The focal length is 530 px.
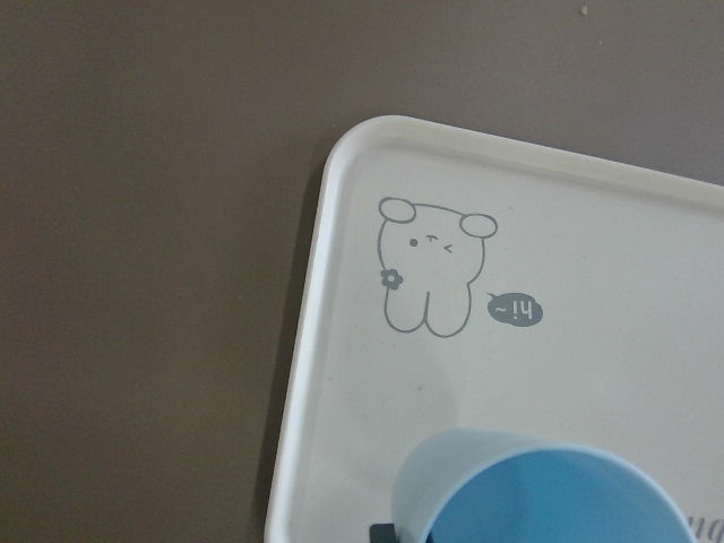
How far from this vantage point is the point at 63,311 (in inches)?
8.87

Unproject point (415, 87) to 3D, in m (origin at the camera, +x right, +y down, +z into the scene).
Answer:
(0.027, -0.094, 0.263)

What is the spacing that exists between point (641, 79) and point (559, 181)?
8.0 centimetres

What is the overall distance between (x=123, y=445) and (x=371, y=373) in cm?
11.1

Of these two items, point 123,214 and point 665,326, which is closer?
point 123,214

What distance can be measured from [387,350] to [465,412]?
0.047 metres

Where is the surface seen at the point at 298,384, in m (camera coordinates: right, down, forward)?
(-0.028, 0.048, 0.232)

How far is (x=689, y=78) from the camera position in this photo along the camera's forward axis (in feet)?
0.955

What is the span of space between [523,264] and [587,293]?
0.122 ft

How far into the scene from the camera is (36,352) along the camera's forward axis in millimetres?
222

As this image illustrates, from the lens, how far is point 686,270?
276 millimetres

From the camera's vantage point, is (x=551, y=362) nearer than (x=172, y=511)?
No

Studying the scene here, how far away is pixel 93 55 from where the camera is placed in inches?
9.40

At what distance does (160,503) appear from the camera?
0.733 feet

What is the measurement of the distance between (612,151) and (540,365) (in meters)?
0.121

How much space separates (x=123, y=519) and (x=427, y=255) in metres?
0.176

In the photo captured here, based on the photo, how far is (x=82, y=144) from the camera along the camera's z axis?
0.234 meters

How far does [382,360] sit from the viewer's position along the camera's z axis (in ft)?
0.803

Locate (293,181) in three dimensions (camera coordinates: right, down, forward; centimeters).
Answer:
(-3.2, -4.4, 24.8)

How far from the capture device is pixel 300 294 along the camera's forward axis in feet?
0.796

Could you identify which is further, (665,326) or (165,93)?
(665,326)
